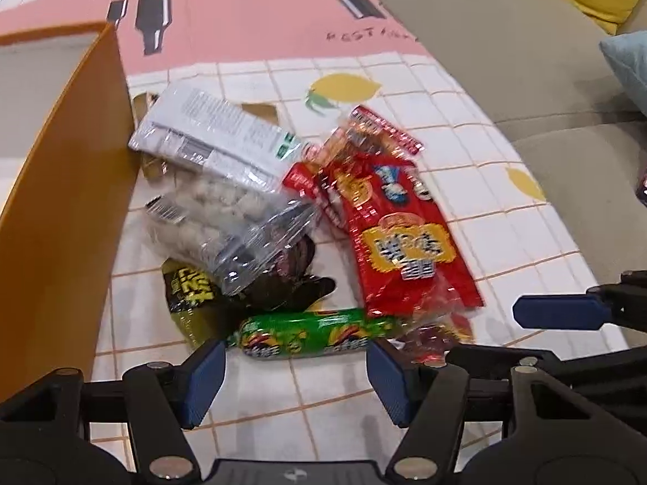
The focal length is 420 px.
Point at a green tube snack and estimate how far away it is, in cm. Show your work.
Location: (310, 336)
Endpoints: (313, 311), (316, 356)
Size in pixels = sqrt((316 - 313)**2 + (356 - 311)**2) = 45 px
Actual size ~ 2.3 cm
Depth = focal length * actual size / size in pixels = 420 * 2.3 / 45 = 21.5 cm
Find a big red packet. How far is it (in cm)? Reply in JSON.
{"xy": [399, 233], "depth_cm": 23.9}
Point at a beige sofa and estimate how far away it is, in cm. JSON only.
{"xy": [488, 4], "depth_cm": 56.3}
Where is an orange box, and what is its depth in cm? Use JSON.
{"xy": [31, 233], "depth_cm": 13.7}
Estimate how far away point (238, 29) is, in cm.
40.9
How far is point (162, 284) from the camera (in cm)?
23.8
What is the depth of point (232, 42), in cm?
39.1
